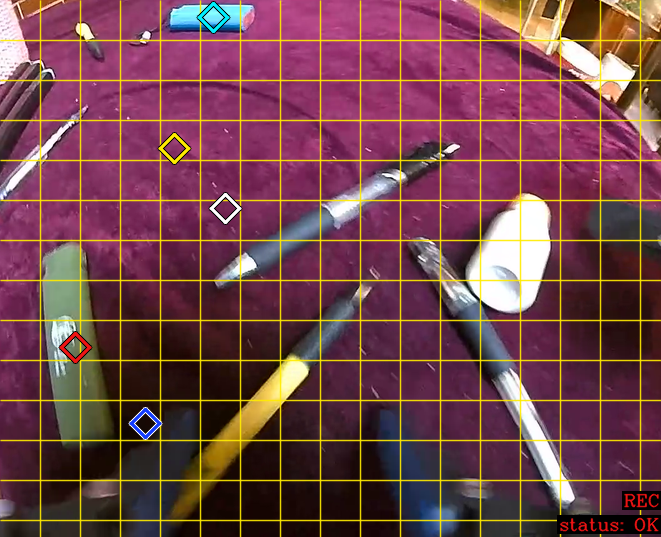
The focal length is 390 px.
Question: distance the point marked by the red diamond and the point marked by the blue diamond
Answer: 1.4 in.

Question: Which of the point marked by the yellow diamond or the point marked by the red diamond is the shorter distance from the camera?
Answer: The point marked by the red diamond.

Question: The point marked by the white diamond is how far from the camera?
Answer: 6.4 in.

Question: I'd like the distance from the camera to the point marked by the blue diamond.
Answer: 4.3 in.

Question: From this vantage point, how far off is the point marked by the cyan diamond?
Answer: 10.1 in.

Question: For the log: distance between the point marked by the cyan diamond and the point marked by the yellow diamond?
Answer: 6.6 in.

